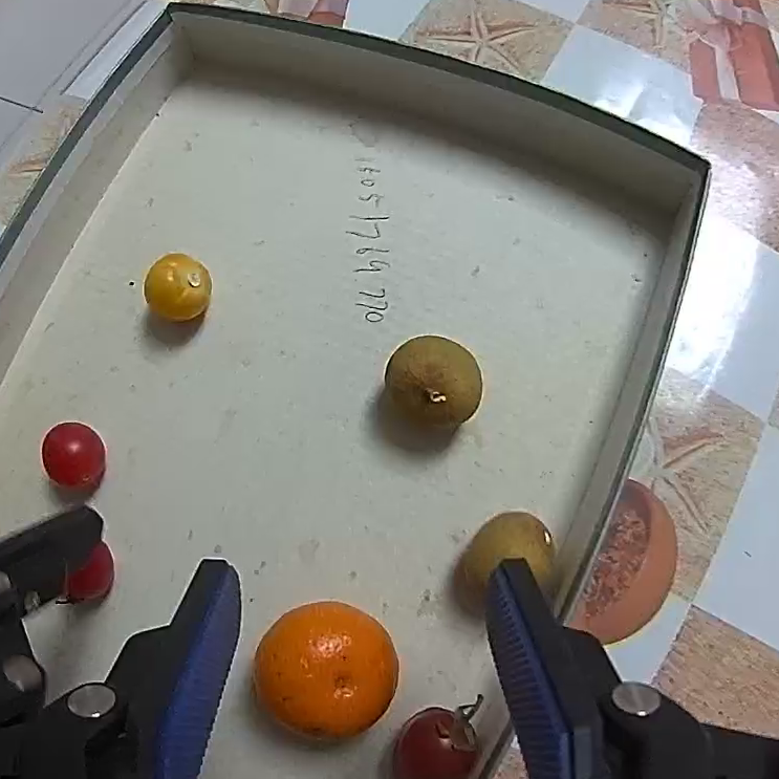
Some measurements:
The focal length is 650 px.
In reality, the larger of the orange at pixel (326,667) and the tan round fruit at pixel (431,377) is the orange.
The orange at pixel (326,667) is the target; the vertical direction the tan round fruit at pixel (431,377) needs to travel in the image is down.
